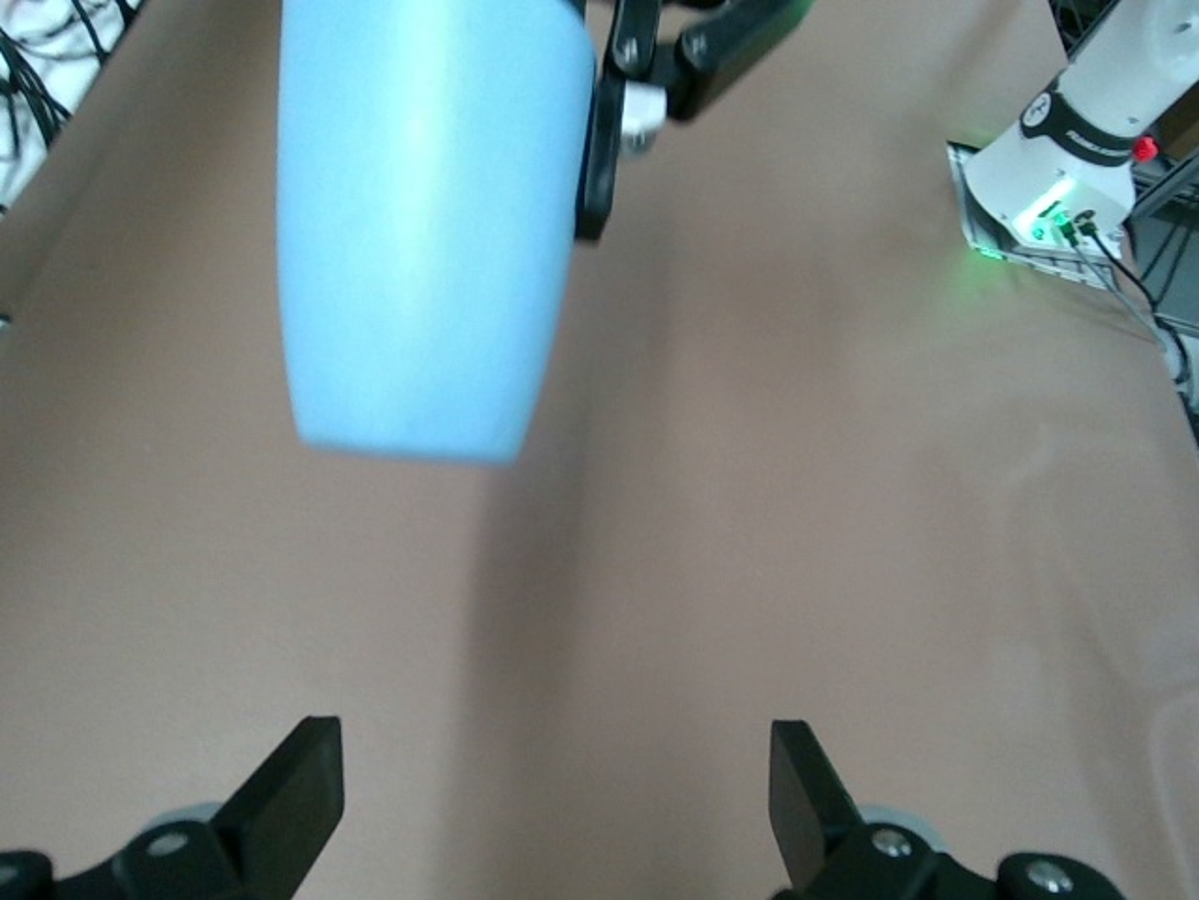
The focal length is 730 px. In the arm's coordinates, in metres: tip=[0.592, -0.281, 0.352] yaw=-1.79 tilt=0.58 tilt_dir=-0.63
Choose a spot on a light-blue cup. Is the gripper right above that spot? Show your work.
Light-blue cup: pixel (435, 113)
Where the gripper would land: (460, 777)
Error right in the picture ≈ -0.039 m
Error up in the picture ≈ 0.131 m
Picture right, in the arm's axes = (cos(yaw), sin(yaw)) = (cos(-1.79), sin(-1.79)) = (-0.217, -0.976)
Picture up, in the arm's axes = (-sin(yaw), cos(yaw)) = (0.976, -0.217)
Move = error right × picture right + error up × picture up = -0.039 × (-0.217, -0.976) + 0.131 × (0.976, -0.217) = (0.136, 0.010) m
Goal = tip + move = (0.592, -0.281) + (0.136, 0.010) = (0.728, -0.271) m
Length of the move = √(0.136² + 0.010²) = 0.136 m
Lined up (within 0.02 m)? 0.136 ≥ 0.02, so no
